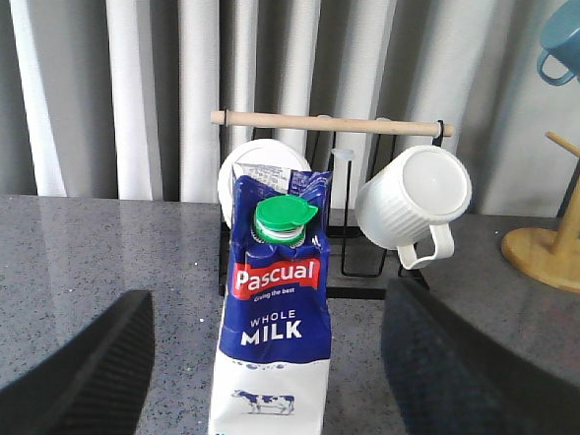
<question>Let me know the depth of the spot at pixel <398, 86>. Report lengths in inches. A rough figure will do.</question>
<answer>Somewhere near 26 inches.</answer>
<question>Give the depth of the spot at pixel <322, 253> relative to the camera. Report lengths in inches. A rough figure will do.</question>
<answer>About 10 inches from the camera.</answer>
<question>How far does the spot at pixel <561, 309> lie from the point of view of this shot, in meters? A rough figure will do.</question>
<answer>Depth: 0.54 meters.</answer>
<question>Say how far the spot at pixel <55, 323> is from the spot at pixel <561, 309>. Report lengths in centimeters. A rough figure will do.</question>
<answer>52 centimeters</answer>
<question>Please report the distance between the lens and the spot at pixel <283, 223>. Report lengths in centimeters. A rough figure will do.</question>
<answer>Looks like 26 centimeters.</answer>
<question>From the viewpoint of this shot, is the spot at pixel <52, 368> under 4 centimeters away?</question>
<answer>no</answer>
